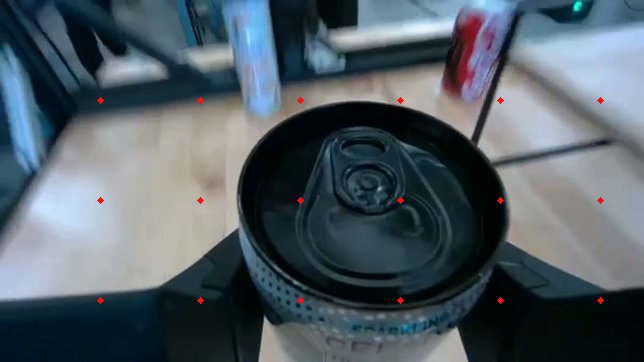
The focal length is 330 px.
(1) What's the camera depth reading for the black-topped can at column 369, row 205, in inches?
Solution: 3.0
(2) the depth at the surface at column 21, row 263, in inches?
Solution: 12.5
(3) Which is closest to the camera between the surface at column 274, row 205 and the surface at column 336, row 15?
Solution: surface at column 274, row 205
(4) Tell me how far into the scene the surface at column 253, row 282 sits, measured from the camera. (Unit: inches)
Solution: 3.1
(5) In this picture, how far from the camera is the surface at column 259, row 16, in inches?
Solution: 15.2
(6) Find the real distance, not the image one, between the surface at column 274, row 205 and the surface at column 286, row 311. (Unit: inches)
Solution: 1.0
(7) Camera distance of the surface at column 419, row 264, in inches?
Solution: 2.7
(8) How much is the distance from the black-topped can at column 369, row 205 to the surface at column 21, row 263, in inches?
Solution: 15.6
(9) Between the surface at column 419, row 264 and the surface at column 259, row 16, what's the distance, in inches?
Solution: 15.5
